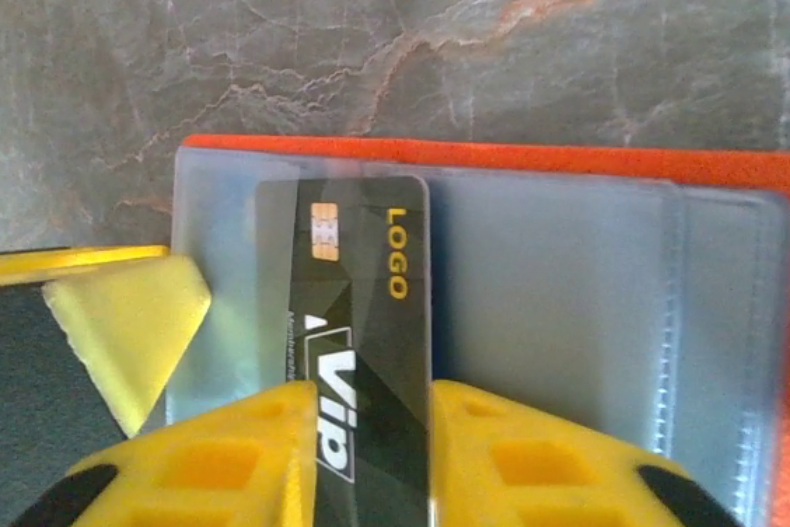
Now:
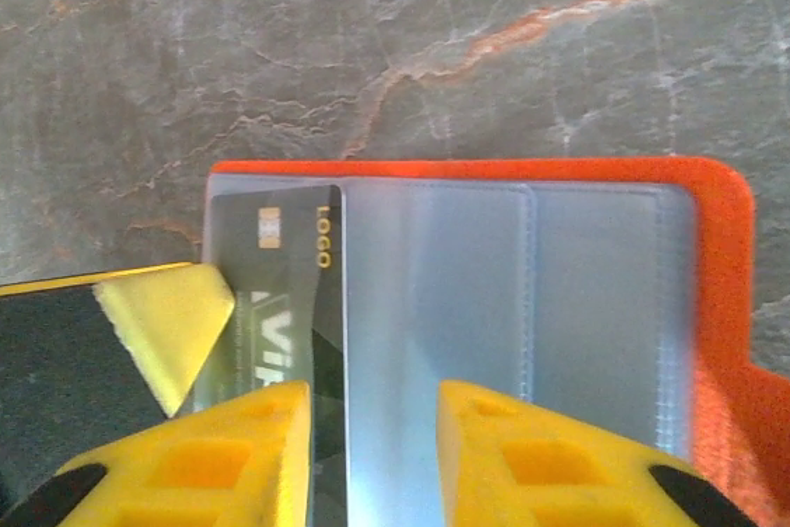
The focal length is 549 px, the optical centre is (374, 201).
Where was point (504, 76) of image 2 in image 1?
[549, 49]
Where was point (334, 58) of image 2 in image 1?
[337, 17]
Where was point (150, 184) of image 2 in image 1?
[139, 157]
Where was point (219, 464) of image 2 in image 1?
on the gripper
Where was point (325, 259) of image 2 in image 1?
moved
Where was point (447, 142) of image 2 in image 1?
[470, 131]
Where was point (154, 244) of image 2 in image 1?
[143, 224]
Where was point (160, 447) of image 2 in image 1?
on the gripper
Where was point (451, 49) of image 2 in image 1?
[481, 11]
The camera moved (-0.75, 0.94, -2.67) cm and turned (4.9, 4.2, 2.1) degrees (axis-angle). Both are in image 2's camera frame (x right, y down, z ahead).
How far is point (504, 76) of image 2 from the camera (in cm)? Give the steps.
Match in image 1: (549, 49)
Lens distortion: small
With the camera's turn undone = (549, 49) rotated by (-4.9, -4.2, -2.1) degrees = (498, 96)
Disparity in y = 96 − 76 = 20 px
Pixels from centre = 96 − 201 = -105 px
Depth = (focal length × move down − pixels from centre × move ahead) / disparity = (549 × 0.94 − (-105) × (-2.67)) / 20 = (516.06 − 280.35) / 20 = 235.71 / 20 = 11.8 cm
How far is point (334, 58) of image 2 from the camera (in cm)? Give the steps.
Match in image 1: (337, 17)
Lens distortion: small
With the camera's turn undone = (337, 17) rotated by (-4.9, -4.2, -2.1) degrees = (292, 69)
Disparity in x = 292 − 334 = -42 px
Pixels from centre = 292 − 374 = -82 px
Depth = (focal length × move right − pixels from centre × move ahead) / disparity = (549 × (-0.75) − (-82) × (-2.67)) / (-42) = (-411.75 − 218.94) / (-42) = -630.69 / (-42) = 15.0 cm
